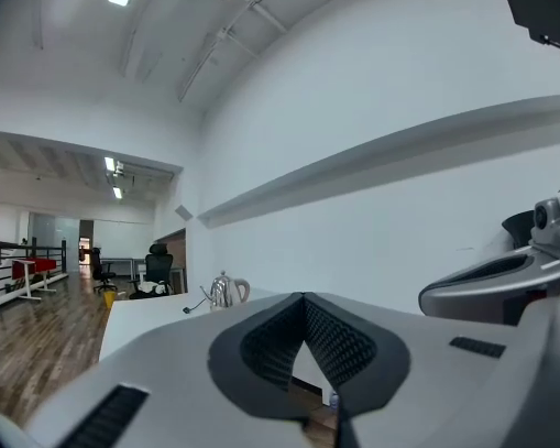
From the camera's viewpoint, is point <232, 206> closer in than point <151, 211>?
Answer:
yes
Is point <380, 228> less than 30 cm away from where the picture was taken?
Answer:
no
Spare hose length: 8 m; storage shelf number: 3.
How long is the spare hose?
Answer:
8 m
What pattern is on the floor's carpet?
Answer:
No carpet; it's wood-look planks.
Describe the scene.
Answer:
A gripper with black, textured fingers is in the foreground of a large room with high white walls. A shiny kettle stands on a white table beyond it. On the left, the room opens onto a work area with office chairs, desks and ceiling lights.
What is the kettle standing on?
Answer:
The kettle is standing on a white table.
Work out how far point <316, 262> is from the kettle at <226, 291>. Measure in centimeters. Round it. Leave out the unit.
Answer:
50
